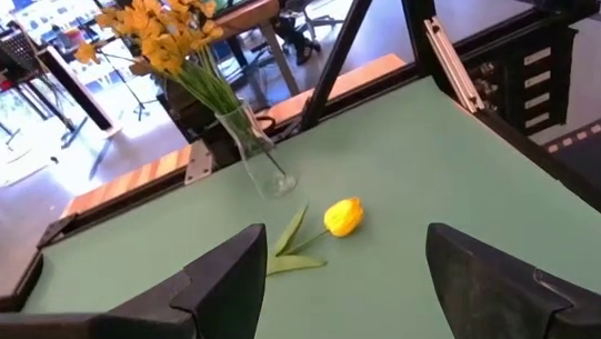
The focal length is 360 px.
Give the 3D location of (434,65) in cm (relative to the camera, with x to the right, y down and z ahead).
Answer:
(20.8, -16.1, 55.1)

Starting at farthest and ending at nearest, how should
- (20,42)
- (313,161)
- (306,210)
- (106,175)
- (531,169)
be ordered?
(20,42) > (106,175) > (313,161) > (306,210) > (531,169)

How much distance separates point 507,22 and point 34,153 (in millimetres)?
4448

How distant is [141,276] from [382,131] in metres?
0.390

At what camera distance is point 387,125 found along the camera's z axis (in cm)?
52.8

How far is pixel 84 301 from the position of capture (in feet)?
1.626

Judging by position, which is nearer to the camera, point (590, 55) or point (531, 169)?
point (531, 169)

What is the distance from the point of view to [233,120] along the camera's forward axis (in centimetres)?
43.8

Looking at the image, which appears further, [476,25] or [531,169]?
[476,25]

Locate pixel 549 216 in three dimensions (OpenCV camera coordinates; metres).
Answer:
(0.234, 0.044, 0.326)

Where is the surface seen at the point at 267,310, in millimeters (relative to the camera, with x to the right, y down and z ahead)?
(-35, 147, 372)

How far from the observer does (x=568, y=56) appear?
56.8cm

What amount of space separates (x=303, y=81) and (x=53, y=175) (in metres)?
2.452

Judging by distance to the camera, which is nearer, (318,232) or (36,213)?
(318,232)

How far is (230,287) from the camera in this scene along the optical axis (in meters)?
0.073

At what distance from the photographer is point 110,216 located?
63.5cm

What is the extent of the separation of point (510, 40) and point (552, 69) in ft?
0.319

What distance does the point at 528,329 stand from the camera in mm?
61

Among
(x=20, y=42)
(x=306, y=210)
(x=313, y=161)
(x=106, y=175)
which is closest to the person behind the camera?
(x=306, y=210)

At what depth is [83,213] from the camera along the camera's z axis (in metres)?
0.670

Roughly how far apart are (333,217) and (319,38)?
3.329 metres

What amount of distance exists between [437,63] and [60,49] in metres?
3.889

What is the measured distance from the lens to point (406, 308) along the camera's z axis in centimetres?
31.6
